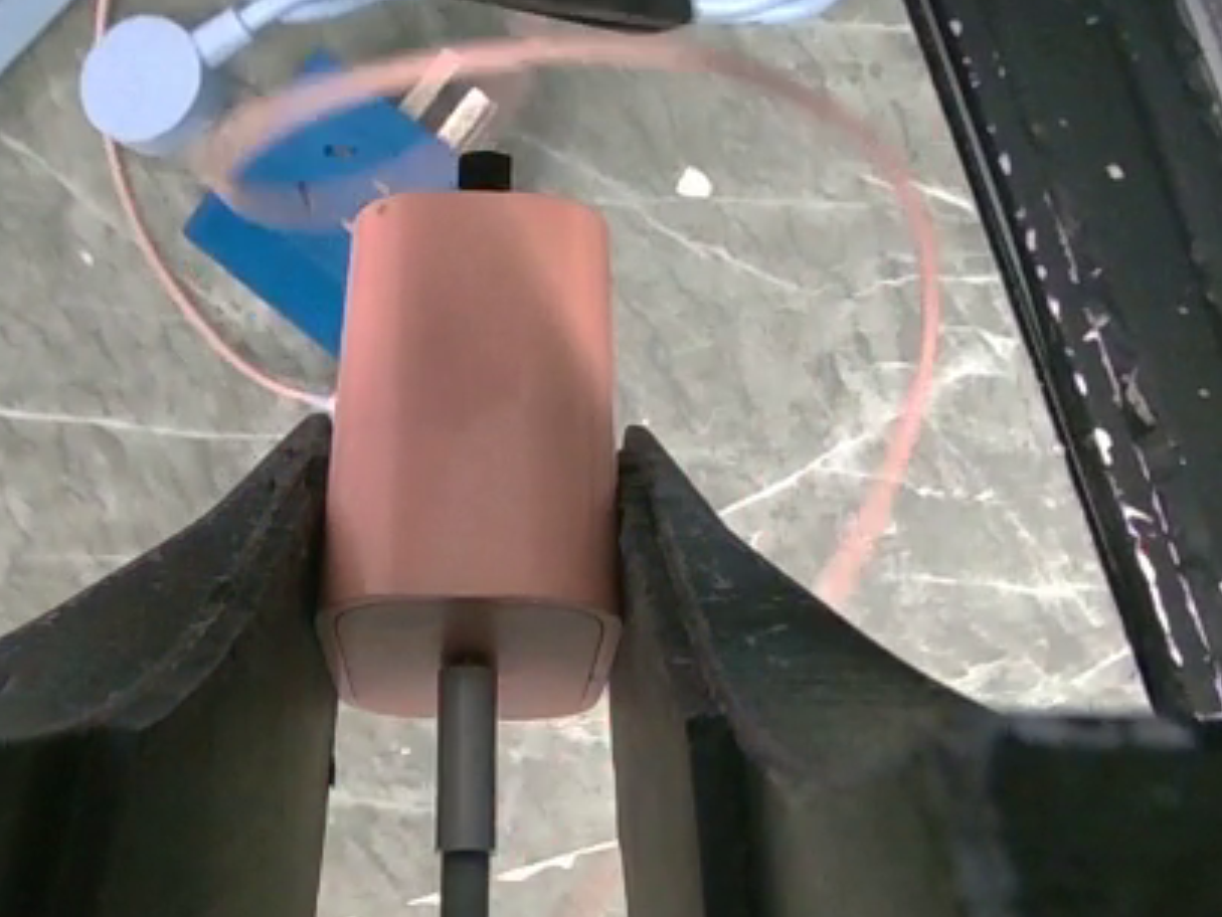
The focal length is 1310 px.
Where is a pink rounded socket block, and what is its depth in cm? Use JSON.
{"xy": [469, 499], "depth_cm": 11.2}
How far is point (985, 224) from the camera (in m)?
0.367
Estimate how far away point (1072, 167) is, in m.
0.362
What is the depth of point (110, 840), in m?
0.058
